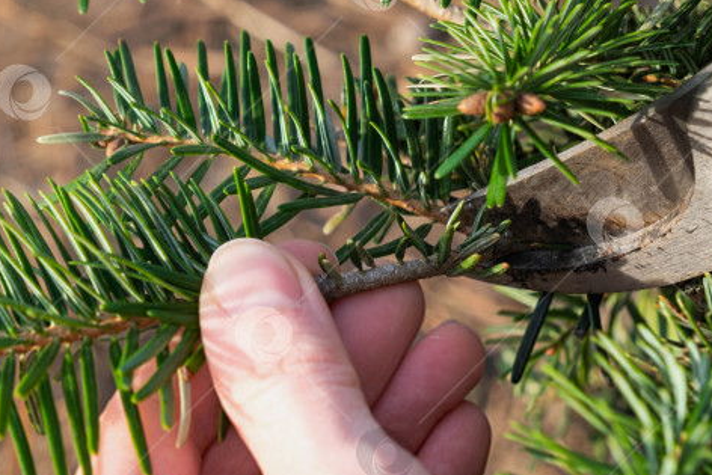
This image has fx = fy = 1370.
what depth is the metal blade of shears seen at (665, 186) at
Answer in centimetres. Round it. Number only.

25

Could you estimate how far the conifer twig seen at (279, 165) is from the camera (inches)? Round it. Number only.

10

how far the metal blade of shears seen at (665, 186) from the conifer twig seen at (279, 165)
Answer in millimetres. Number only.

71

